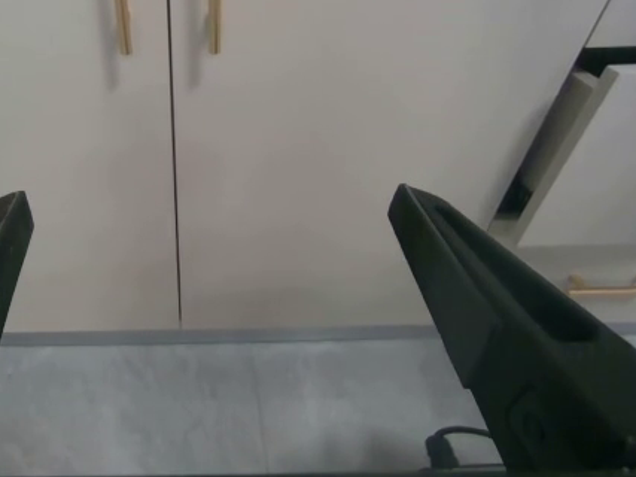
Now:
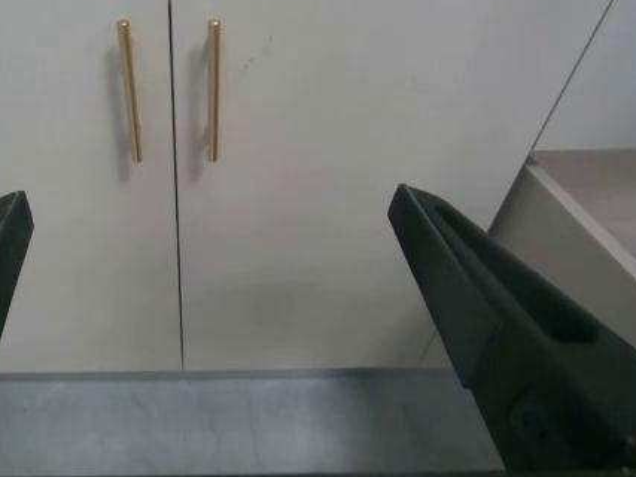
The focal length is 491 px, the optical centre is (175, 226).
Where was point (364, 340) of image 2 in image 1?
[380, 292]
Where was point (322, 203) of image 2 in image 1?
[338, 117]
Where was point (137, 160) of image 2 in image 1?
[127, 53]
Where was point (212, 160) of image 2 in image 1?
[213, 53]
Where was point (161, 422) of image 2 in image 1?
[157, 389]
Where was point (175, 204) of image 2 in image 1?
[170, 118]
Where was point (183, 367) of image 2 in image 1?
[181, 326]
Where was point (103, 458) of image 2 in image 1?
[94, 427]
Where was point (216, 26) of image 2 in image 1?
out of view
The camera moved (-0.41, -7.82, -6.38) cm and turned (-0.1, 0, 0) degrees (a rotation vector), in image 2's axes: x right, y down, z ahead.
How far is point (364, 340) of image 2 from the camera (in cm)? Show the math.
In image 1: (380, 292)
Lens distortion: small
Without the rotation = (380, 292) rotated by (0.1, 0, 0) degrees = (380, 291)
Shift in y = 291 - 340 = -49 px
Pixels from centre = 291 - 226 = 65 px
Depth = (focal length × move down - pixels from centre × move ahead) / shift = (491 × (-7.82) - 65 × (-6.38)) / (-49) = (-3839.62 - (-414.7)) / (-49) = -3424.92 / (-49) = 69.9 cm
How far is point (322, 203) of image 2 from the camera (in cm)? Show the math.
In image 1: (338, 117)
Lens distortion: small
Without the rotation = (338, 117) rotated by (0.1, 0, 0) degrees = (338, 116)
Shift in y = 116 - 203 = -87 px
Pixels from centre = 116 - 226 = -110 px
Depth = (focal length × move down - pixels from centre × move ahead) / shift = (491 × (-7.82) - (-110) × (-6.38)) / (-87) = (-3839.62 - 701.8) / (-87) = -4541.42 / (-87) = 52.2 cm
